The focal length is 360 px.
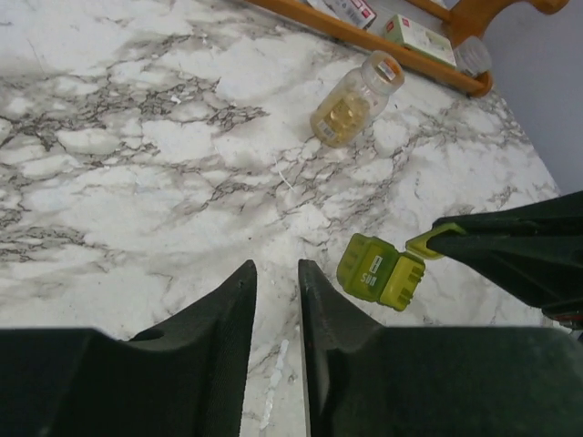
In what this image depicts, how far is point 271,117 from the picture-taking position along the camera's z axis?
1.174 ft

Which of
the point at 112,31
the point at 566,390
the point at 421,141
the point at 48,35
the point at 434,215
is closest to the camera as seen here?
the point at 566,390

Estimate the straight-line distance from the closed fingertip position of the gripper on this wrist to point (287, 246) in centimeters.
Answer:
15.9

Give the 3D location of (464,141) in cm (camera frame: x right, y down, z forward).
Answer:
(25.6, -12.4, 53.6)

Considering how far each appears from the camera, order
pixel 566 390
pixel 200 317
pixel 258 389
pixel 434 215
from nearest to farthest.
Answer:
1. pixel 566 390
2. pixel 200 317
3. pixel 258 389
4. pixel 434 215

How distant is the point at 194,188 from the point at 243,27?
8.46 inches

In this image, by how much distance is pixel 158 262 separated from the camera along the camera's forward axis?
0.25 meters

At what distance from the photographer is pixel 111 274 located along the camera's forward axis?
0.763ft

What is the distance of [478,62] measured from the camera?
1.824ft

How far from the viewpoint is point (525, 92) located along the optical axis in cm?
68.1

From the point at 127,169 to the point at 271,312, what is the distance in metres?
0.15

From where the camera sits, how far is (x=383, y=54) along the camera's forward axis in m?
0.32

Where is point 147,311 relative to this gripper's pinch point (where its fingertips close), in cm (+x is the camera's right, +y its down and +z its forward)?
(-9.0, 4.0, 8.5)

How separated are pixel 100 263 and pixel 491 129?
61.7 centimetres

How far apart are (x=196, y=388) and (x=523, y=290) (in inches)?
8.96

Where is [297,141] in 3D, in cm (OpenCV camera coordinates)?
(0.3, -8.3, 36.2)

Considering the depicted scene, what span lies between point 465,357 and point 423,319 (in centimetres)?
35.0

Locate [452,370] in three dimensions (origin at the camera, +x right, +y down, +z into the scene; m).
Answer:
(0.014, 0.013, 0.032)

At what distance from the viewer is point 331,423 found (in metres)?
0.07

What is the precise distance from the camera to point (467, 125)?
1.842ft

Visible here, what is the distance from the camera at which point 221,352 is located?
8.1 cm

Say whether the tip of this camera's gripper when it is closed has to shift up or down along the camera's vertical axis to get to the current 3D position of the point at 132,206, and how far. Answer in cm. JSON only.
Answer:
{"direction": "up", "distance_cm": 3.1}

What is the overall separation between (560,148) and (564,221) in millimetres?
605

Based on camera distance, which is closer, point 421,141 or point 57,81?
point 57,81

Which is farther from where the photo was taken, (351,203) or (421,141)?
(421,141)

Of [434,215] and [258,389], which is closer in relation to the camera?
[258,389]

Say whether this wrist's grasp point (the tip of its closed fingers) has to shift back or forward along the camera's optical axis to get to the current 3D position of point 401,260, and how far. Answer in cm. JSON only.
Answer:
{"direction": "forward", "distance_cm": 9.1}
